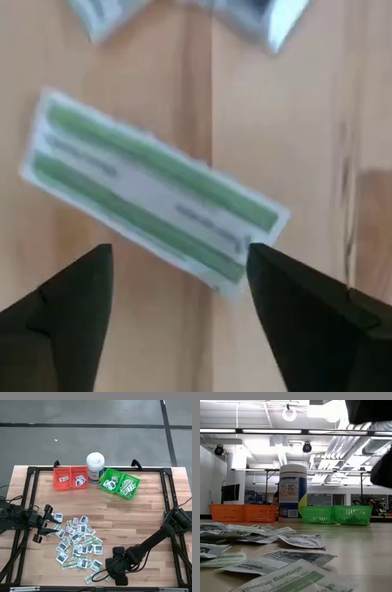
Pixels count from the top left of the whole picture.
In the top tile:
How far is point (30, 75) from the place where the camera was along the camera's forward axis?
117mm

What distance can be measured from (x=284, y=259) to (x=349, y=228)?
3.2 centimetres

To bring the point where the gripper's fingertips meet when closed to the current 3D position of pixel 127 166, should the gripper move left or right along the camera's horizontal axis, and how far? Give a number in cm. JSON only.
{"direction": "left", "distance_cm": 1.9}

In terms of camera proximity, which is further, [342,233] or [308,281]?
[342,233]

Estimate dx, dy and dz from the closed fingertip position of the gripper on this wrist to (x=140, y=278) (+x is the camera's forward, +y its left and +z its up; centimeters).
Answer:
(1.0, 1.6, -1.0)

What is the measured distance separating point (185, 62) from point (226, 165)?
3.5 cm

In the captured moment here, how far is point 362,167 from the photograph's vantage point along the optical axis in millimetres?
112

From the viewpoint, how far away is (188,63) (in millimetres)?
113

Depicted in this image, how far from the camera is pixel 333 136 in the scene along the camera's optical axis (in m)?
0.112

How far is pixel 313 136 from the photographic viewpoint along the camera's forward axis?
0.367ft

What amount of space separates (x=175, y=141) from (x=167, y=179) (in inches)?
0.49

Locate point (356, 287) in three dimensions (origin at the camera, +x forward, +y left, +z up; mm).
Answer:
(115, -49, -28)

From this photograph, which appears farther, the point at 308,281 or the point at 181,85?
the point at 181,85

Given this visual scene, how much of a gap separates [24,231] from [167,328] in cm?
6.2

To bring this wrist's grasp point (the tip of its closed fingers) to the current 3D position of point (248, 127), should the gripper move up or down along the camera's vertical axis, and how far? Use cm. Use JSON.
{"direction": "up", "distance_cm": 3.9}

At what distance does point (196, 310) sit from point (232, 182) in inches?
1.76

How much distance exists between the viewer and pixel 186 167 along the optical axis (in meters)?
0.115

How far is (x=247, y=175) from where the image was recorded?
0.114m

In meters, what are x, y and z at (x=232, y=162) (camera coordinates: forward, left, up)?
(0.114, -0.011, 0.011)

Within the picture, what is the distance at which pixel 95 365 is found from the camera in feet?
0.269

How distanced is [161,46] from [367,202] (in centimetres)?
8.0

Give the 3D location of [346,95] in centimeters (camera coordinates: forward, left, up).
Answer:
(11.0, -4.4, 3.0)

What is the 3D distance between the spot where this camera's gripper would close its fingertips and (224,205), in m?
0.020

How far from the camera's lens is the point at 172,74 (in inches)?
4.47

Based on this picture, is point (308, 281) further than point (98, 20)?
No
